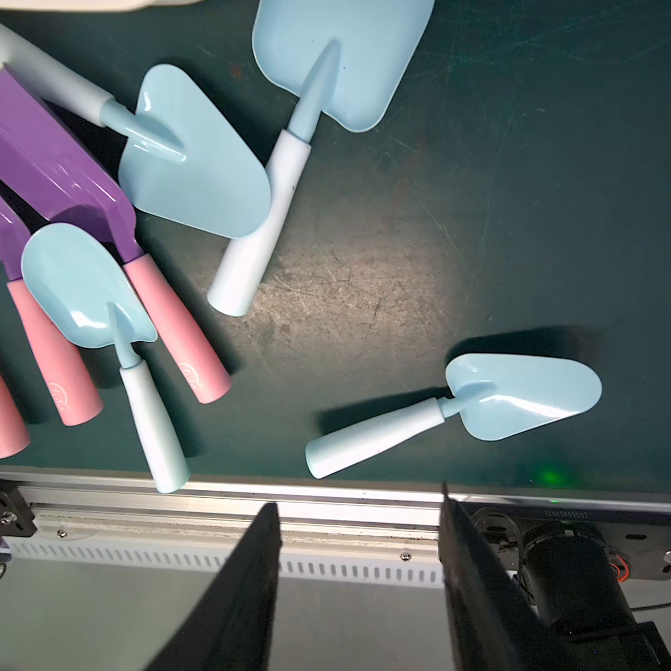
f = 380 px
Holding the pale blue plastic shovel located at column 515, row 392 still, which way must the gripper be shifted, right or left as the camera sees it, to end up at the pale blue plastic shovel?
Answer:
right
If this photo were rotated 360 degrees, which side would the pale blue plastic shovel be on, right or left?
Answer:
right
